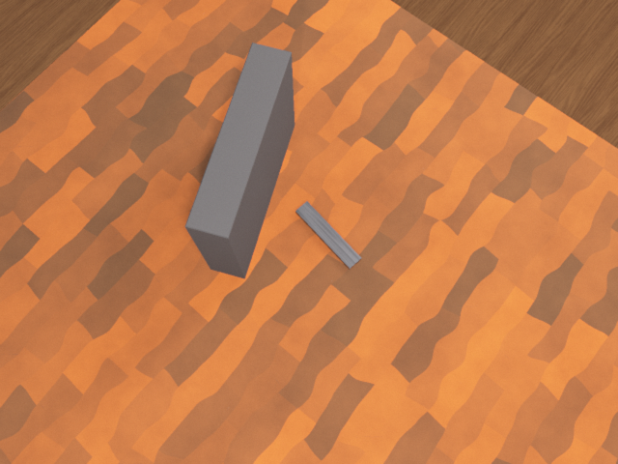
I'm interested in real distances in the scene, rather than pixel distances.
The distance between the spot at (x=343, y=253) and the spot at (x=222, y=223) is 0.167m.
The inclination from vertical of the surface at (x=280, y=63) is 89 deg.
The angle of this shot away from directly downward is 18 deg.
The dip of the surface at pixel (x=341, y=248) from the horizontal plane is 1 deg.
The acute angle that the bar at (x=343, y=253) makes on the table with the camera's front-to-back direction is 42 deg.
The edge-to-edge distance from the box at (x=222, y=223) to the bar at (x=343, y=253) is 0.029m.
